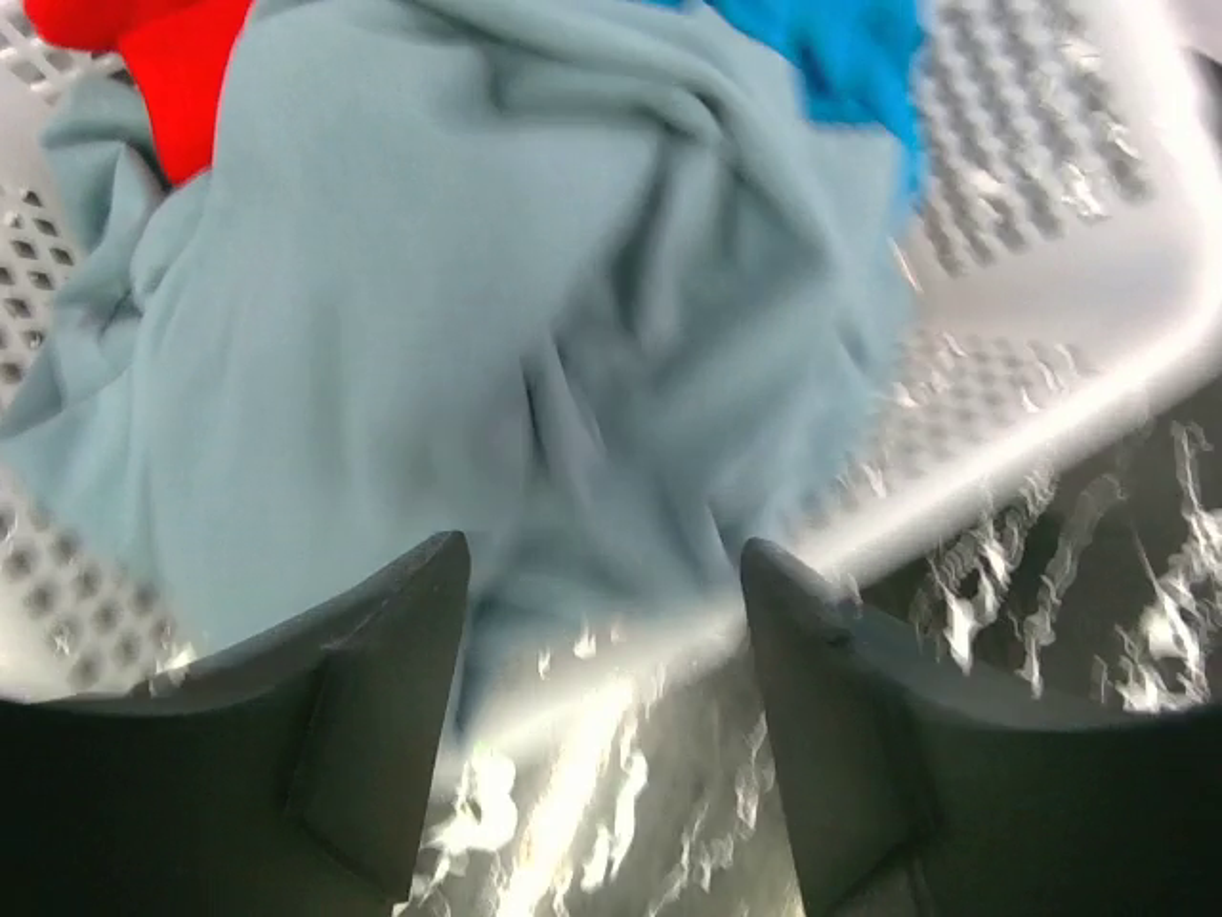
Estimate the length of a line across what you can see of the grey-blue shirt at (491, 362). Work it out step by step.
True span ~ 23.3 cm
Edges: (37, 362), (888, 362)
Apparent span = 888 - 37 = 851 px
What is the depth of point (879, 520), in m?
0.195
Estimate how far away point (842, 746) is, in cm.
8.0
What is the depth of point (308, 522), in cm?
16.6
